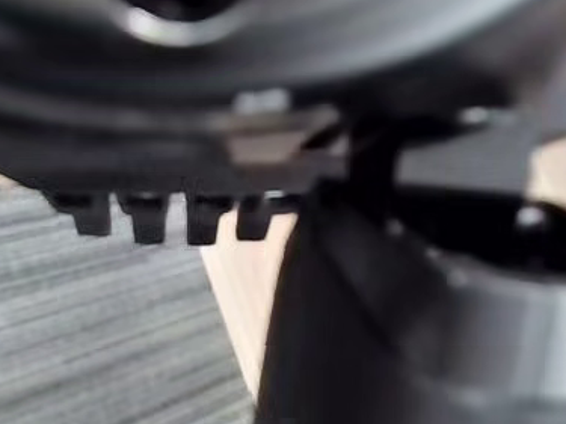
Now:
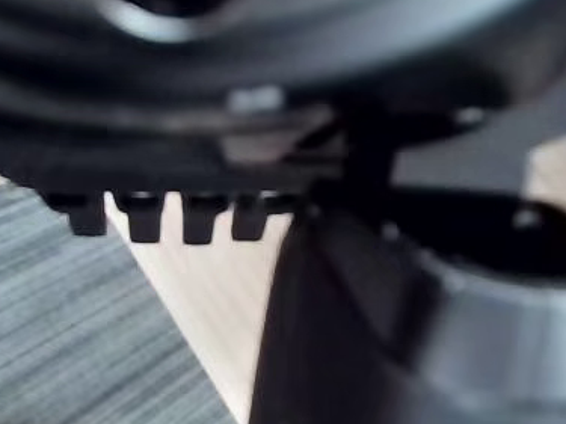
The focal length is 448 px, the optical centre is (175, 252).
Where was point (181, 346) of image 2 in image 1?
[237, 374]
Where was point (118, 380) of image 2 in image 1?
[178, 394]
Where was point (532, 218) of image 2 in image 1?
on the gripper
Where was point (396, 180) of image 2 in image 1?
on the gripper
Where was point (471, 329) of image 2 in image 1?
moved
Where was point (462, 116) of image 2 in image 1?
on the gripper
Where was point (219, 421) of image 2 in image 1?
out of view
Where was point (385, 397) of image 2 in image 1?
on the gripper
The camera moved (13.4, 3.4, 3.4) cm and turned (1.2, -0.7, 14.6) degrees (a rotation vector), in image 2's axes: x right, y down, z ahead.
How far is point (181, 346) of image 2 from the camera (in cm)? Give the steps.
Match in image 1: (237, 374)
Lens distortion: small
Without the rotation = (237, 374) rotated by (-1.2, 0.7, -14.6) degrees = (273, 364)
Disparity in x = 273 - 181 = 92 px
Pixels from centre = 273 - 175 = 98 px
Depth = (focal length * move right - pixels from centre * move ahead) / disparity = (448 * 13.4 - 98 * 3.4) / 92 = (6003.2 - 333.2) / 92 = 5670 / 92 = 61.6 cm
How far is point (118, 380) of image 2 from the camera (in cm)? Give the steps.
Match in image 1: (178, 394)
Lens distortion: small
Without the rotation = (178, 394) rotated by (-1.2, 0.7, -14.6) degrees = (221, 398)
Disparity in x = 221 - 118 = 103 px
Pixels from centre = 221 - 175 = 46 px
Depth = (focal length * move right - pixels from centre * move ahead) / disparity = (448 * 13.4 - 46 * 3.4) / 103 = (6003.2 - 156.4) / 103 = 5846.8 / 103 = 56.8 cm
